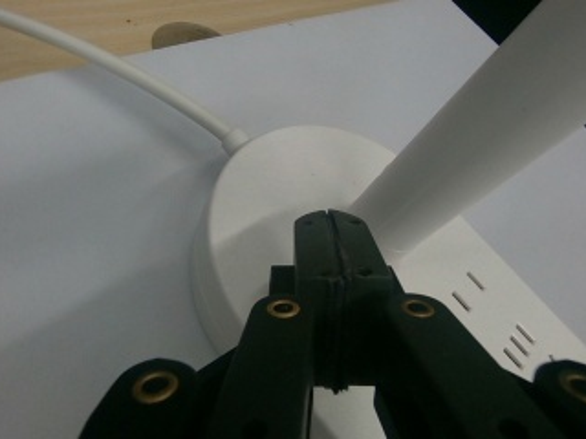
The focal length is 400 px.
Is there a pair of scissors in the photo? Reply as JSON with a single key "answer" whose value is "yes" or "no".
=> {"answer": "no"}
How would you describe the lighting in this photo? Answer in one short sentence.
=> The lighting is rather dim, with soft shadows on the pale surface.
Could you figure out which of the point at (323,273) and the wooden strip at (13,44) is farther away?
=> wooden strip at (13,44)
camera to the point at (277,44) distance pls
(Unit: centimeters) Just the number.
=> 22.1
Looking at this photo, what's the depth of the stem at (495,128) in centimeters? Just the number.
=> 7.9
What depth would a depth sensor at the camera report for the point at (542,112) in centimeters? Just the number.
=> 7.3
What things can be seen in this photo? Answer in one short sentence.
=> A dark gripper, a white device with a round base, a thick post, a cable and rows of slots, a pale surface and some light wood are in view.
